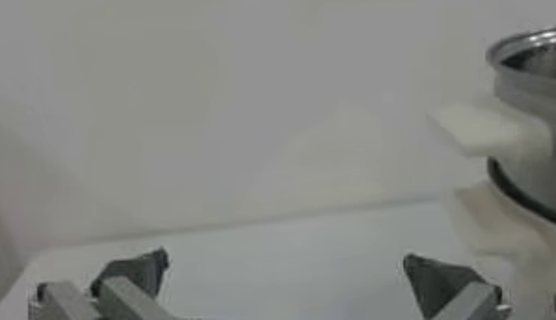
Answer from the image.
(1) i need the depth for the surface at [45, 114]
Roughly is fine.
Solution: About 678 mm.
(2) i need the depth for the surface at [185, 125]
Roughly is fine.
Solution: About 686 mm.
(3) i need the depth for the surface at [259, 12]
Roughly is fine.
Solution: About 650 mm.
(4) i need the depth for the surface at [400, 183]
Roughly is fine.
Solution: About 714 mm.
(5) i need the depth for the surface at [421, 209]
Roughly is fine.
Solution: About 691 mm.
